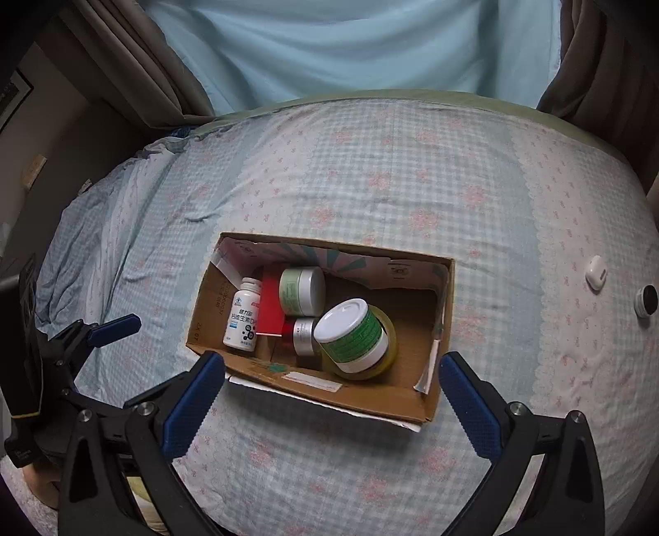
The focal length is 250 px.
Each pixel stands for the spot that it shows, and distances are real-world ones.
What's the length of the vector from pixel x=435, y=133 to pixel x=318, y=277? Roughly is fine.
0.36 meters
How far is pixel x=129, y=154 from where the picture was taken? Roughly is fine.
0.71 meters
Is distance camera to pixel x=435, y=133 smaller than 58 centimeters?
yes
